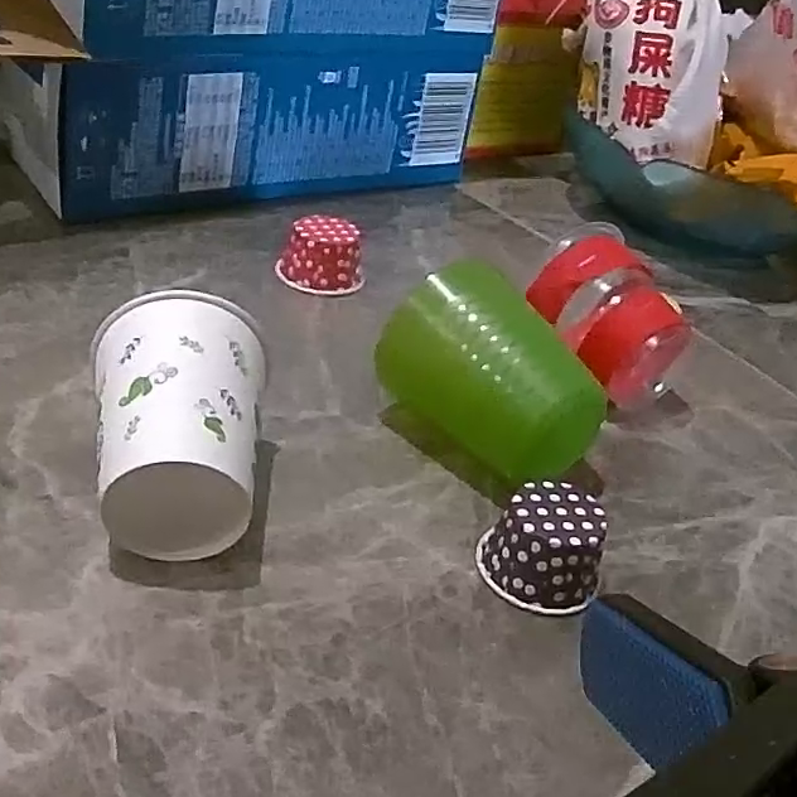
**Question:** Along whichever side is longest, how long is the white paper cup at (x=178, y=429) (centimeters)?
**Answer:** It comes to about 9.8 centimeters.

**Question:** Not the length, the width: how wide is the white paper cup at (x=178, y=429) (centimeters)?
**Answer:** Around 5.6 centimeters, I'd say.

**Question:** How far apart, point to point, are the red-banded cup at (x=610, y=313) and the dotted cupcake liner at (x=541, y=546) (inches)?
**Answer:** They're about 6.0 inches apart.

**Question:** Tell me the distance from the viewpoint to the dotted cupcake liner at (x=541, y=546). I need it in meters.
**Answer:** The depth is 0.313 meters.

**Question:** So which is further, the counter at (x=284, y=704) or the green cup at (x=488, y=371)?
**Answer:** The green cup is farther.

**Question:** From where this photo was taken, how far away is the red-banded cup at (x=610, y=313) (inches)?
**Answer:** It's roughly 16.5 inches from the lens.

